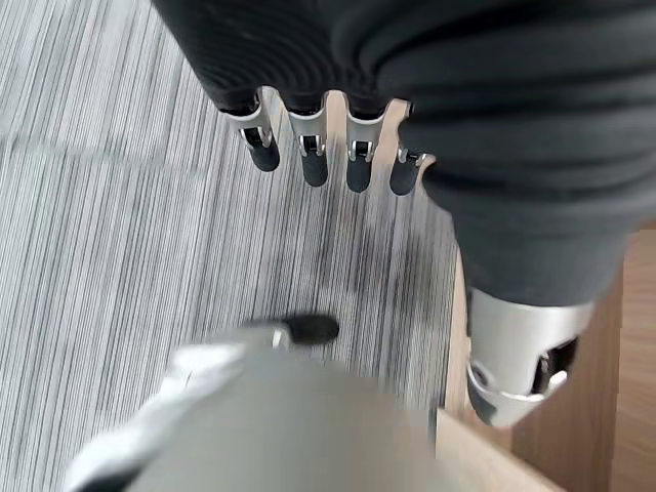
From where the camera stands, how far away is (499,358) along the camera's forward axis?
71 millimetres

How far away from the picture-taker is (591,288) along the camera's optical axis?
0.181ft

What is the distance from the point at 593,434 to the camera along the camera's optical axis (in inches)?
23.72

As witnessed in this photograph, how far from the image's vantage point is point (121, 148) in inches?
22.72

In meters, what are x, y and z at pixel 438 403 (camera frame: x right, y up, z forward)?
(0.205, -0.284, 0.646)

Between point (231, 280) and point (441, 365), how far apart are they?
1.481 ft

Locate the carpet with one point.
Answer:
[123,247]

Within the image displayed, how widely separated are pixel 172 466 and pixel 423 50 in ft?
0.562

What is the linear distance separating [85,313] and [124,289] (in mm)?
72

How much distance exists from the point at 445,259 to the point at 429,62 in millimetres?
661

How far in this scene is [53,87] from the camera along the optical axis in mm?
564

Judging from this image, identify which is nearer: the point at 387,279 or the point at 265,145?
the point at 265,145

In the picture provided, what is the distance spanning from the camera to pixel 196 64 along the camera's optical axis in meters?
0.079

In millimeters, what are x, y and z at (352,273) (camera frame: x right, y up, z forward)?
(31, -20, 636)

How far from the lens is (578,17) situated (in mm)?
38

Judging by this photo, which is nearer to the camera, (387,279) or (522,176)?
(522,176)

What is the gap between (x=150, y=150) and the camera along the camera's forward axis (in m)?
0.585

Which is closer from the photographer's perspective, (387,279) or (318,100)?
(318,100)
